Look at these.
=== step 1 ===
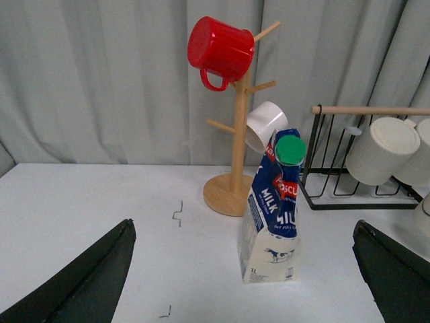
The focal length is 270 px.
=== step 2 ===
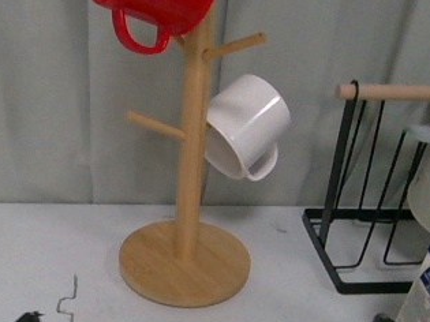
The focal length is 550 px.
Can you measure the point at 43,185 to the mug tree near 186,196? approx. 19.8 cm
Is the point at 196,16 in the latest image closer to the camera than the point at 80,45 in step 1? yes
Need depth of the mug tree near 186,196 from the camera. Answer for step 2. approx. 48.1 cm
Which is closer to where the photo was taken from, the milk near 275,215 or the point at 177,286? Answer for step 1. the milk near 275,215
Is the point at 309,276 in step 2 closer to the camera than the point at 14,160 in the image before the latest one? yes
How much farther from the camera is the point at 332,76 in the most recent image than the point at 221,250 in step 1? 14.7 cm
